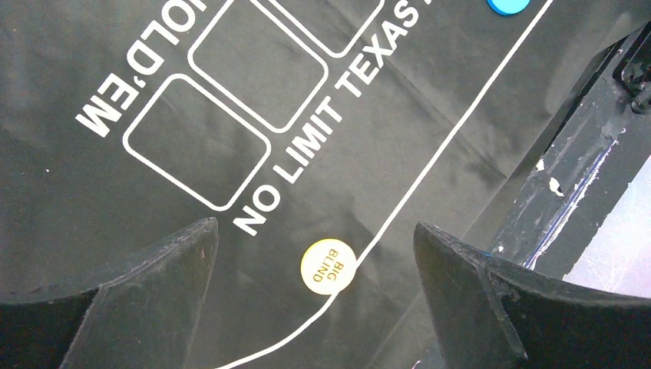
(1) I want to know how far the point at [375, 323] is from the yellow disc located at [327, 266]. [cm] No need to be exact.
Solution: 8
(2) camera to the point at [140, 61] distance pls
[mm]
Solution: 239
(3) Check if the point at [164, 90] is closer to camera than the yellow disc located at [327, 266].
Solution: Yes.
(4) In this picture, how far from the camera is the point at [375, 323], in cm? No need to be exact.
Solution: 32
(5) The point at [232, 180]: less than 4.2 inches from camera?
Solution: No.
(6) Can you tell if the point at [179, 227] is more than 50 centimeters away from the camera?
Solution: No.
